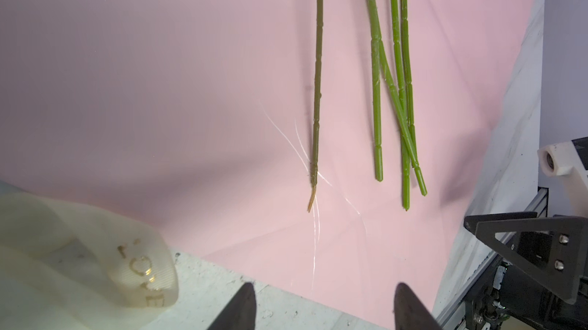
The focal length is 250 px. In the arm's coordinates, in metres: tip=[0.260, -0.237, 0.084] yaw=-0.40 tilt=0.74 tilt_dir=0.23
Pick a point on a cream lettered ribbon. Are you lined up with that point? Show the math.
Cream lettered ribbon: at (134, 275)
Spot straight below the gripper: (256, 241)
Error right in the image ≈ -0.059 m
Error up in the image ≈ 0.000 m
Image right, in the arm's axes = (cos(yaw), sin(yaw)) = (cos(-0.40), sin(-0.40)) = (0.921, -0.389)
Image up, in the arm's axes = (-sin(yaw), cos(yaw)) = (0.389, 0.921)
Move = error right × image right + error up × image up = -0.059 × (0.921, -0.389) + 0.000 × (0.389, 0.921) = (-0.054, 0.023) m
Target = tip + move = (0.260, -0.237) + (-0.054, 0.023) = (0.206, -0.214) m
Length of the move = √((-0.054)² + 0.023²) = 0.059 m
Lined up (within 0.02 m)? 0.059 ≥ 0.02, so no
